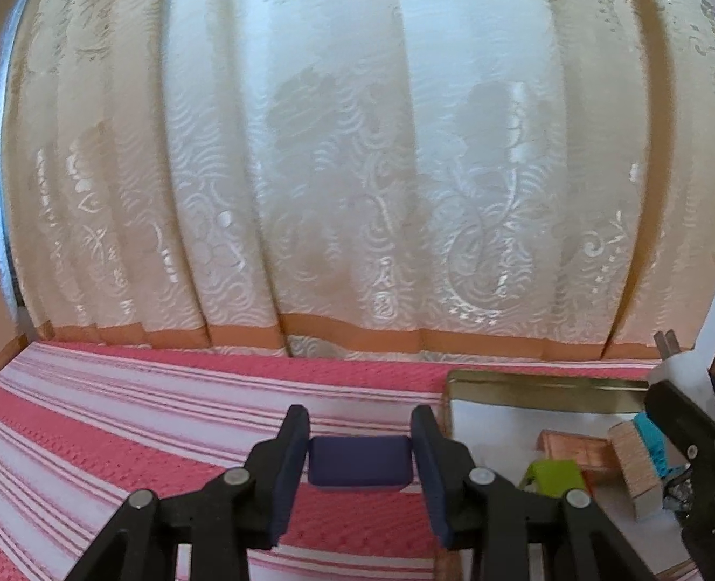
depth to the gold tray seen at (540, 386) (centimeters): 25
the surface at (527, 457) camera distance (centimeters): 21
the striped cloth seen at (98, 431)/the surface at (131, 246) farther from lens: surface at (131, 246)
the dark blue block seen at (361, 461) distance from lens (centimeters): 10
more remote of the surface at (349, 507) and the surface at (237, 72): surface at (237, 72)
